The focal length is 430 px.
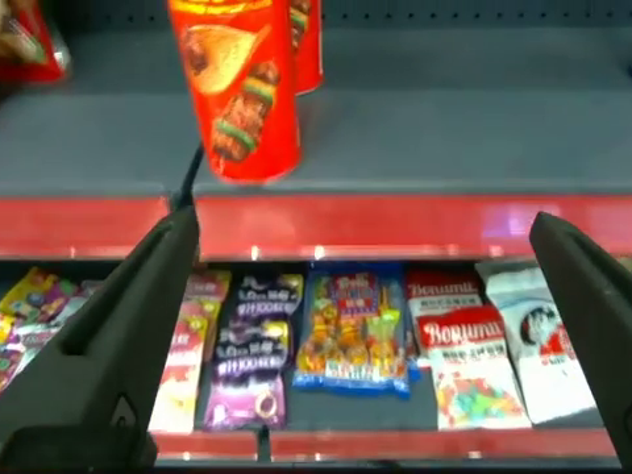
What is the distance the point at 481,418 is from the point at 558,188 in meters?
0.402

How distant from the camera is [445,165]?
0.959 ft

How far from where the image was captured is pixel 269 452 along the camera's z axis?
57.6 cm

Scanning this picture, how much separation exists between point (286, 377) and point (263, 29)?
48.8 centimetres

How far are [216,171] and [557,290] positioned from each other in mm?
230

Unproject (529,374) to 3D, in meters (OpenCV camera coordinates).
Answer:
(0.298, 0.191, 0.584)

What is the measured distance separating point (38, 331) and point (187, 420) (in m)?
0.276

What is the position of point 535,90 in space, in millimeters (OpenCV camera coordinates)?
(192, -128, 371)

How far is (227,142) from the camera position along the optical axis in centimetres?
26.9

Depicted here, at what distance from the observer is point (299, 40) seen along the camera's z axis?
34.5 cm

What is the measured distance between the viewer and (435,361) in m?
0.596

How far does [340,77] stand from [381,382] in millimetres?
393

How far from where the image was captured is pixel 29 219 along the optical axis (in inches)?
11.87

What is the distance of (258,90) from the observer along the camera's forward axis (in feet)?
0.806

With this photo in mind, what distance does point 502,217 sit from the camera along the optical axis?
0.898ft

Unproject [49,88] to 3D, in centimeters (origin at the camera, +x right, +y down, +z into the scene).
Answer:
(-23.8, -13.3, 40.0)

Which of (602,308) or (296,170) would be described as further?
(296,170)

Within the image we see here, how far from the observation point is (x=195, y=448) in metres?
0.578

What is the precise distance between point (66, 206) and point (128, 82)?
16.1 centimetres

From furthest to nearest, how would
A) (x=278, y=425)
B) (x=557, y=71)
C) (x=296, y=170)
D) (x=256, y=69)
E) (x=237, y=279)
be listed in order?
(x=237, y=279), (x=278, y=425), (x=557, y=71), (x=296, y=170), (x=256, y=69)

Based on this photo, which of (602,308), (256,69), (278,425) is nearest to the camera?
(602,308)

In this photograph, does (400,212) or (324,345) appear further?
(324,345)

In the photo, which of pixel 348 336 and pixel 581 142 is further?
pixel 348 336
